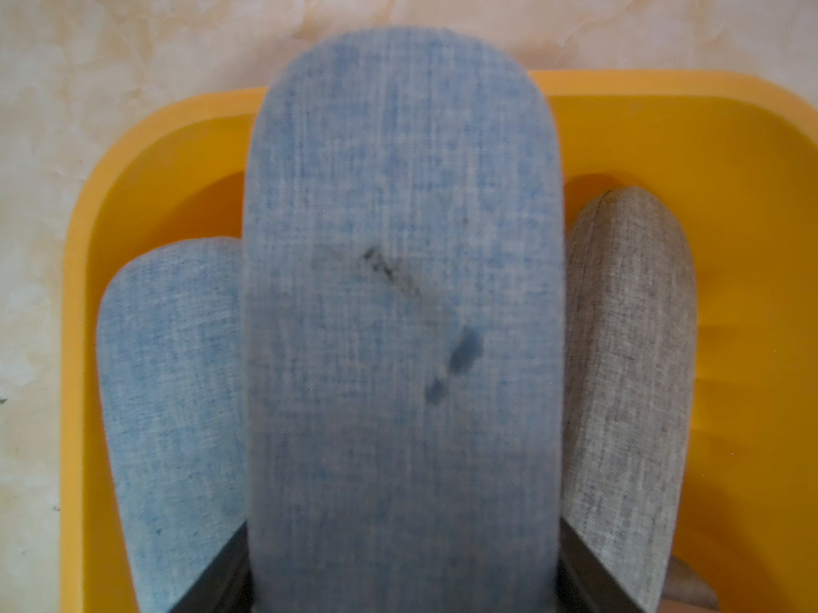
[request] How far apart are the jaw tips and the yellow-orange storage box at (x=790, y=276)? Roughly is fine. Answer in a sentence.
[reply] The yellow-orange storage box at (x=790, y=276) lies roughly 15 centimetres from the fingertips.
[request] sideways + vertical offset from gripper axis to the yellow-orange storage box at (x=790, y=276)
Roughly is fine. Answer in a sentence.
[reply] To center the yellow-orange storage box at (x=790, y=276) on the tool axis, the gripper moves 13 centimetres to the right and 4 centimetres up.
